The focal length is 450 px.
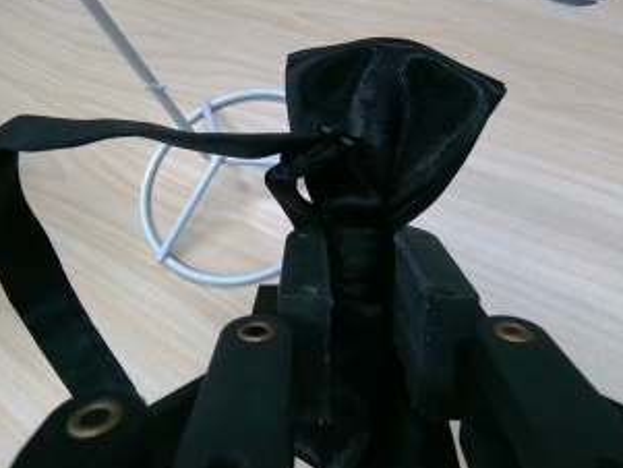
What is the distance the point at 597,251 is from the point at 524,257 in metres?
0.03

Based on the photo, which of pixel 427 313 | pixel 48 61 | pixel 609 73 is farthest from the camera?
pixel 48 61

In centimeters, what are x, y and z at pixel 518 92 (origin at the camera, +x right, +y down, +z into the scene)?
(12.3, -8.4, 26.4)

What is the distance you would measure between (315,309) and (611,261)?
0.20 m

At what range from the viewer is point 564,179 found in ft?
0.78

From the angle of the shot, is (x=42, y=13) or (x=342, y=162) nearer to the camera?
(x=342, y=162)

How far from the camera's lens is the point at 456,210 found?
0.801ft

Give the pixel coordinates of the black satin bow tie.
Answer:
(394, 121)

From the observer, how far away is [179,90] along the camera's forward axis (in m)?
0.33

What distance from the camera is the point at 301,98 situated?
9.9 centimetres

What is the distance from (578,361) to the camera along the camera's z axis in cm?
20.3

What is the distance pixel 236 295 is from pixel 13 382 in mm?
146

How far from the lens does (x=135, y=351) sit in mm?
257

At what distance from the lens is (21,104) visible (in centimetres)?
36.3

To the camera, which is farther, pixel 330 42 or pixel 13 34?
pixel 13 34

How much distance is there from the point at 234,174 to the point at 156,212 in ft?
0.18

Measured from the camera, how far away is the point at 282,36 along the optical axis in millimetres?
326

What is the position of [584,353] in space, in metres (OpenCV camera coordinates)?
(0.125, 0.055, 0.203)
